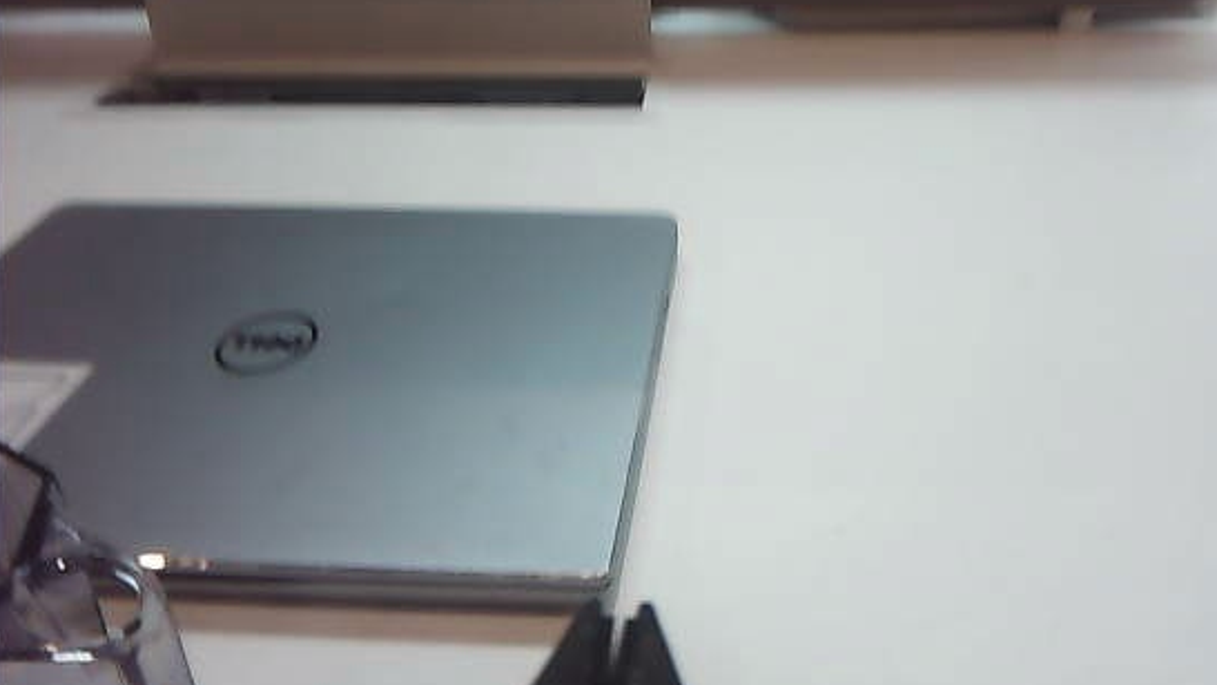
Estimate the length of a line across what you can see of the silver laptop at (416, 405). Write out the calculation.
Actual size ≈ 22.8 cm
Endpoints: (64, 396), (648, 411)
Size in pixels = √((648 - 64)² + (411 - 396)²) = 584 px
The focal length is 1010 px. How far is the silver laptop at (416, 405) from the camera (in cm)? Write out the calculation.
Distance from the camera = focal length · actual size / size in pixels = 1010 · 22.8 / 584 = 39.4 cm
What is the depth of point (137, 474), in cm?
36.1
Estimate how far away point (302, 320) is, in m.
0.437
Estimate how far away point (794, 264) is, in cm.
50.7
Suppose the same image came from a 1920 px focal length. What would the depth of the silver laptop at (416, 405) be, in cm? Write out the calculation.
Distance from the camera = focal length · actual size / size in pixels = 1920 · 22.8 / 584 = 75.0 cm
